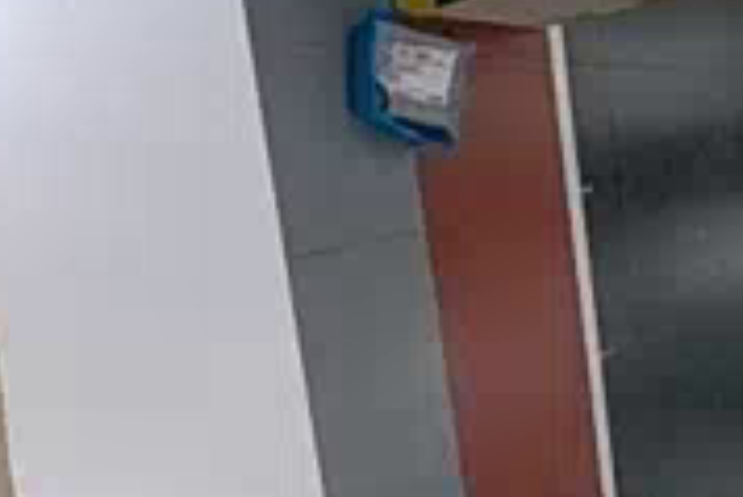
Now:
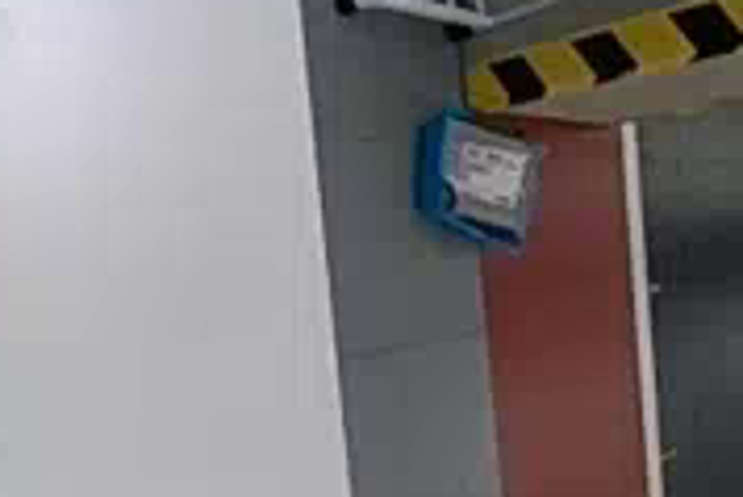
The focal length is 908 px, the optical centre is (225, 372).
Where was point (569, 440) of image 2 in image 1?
[512, 339]
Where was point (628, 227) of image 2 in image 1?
[559, 130]
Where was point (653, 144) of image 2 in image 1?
[579, 43]
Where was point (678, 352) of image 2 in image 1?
[612, 253]
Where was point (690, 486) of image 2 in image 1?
[630, 382]
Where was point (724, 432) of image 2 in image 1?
[660, 329]
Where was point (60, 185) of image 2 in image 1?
out of view
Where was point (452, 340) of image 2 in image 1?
[393, 242]
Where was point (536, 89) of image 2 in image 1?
out of view
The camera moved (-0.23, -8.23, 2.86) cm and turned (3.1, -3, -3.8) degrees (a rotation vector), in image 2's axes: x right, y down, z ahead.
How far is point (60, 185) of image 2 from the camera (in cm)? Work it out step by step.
Same point in image 1: out of view, so can't triangulate
Depth ~ 31.5 cm
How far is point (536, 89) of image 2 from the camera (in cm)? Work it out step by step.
Same point in image 1: out of view, so can't triangulate
Depth ~ 190.2 cm
